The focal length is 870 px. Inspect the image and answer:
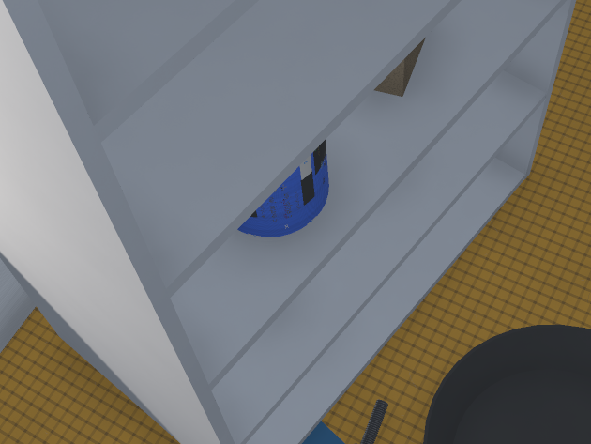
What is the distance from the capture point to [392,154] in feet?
2.062

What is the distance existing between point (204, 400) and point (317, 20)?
0.247m

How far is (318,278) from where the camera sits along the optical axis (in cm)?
73.0

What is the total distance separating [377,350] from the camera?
2.747 ft

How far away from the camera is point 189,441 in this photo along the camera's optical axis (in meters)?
0.752

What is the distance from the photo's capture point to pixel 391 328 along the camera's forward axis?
2.775ft

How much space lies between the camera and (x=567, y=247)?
0.889 meters

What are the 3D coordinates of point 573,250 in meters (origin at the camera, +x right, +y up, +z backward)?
(0.280, -0.028, -0.887)

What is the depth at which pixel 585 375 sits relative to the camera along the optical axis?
81.3 centimetres

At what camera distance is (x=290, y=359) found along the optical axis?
2.279 ft

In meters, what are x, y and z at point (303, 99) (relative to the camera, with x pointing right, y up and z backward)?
(0.004, 0.069, -0.491)

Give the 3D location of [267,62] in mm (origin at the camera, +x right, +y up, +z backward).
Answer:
(-16, 93, -507)

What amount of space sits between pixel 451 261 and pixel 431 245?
1.06 inches

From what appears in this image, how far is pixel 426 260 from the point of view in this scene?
0.881 m
